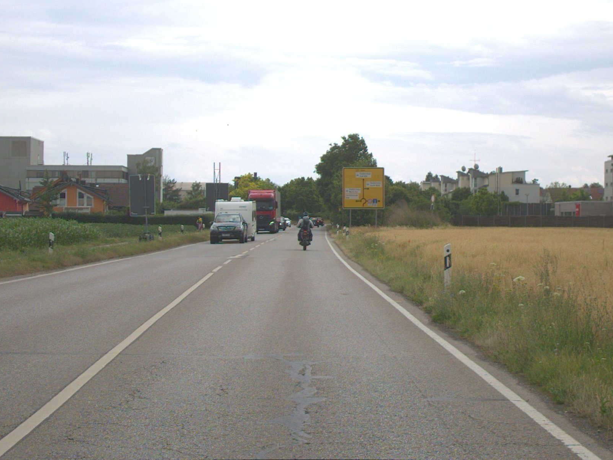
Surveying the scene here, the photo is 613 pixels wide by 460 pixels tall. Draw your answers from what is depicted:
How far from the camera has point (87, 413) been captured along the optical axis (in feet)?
32.9

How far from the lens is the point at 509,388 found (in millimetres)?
11966

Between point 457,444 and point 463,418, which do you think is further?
point 463,418

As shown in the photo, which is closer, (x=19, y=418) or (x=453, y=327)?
(x=19, y=418)

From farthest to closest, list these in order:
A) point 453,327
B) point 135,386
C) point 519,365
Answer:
point 453,327, point 519,365, point 135,386

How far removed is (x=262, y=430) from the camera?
9.40 meters

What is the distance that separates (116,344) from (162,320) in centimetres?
323

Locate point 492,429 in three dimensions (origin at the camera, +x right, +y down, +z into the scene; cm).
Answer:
(136, 145, 964)

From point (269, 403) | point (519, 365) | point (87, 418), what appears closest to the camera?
point (87, 418)

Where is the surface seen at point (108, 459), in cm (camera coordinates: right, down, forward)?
(-124, 143, 824)

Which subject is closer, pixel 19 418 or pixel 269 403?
pixel 19 418

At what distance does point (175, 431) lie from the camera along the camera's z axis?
9306 millimetres

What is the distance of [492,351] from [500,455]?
6806mm

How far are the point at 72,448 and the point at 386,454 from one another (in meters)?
2.07

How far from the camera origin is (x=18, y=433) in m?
9.04

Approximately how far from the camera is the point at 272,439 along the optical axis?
9.05 metres

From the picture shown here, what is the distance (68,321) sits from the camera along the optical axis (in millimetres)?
18191

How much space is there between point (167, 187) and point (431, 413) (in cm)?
5521

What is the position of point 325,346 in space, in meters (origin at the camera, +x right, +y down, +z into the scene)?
(0.23, 1.36, 15.44)

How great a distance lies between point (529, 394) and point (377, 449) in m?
3.25

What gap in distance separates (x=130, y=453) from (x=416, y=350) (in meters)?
7.08

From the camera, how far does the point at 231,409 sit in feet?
34.0

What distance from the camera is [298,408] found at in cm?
1047
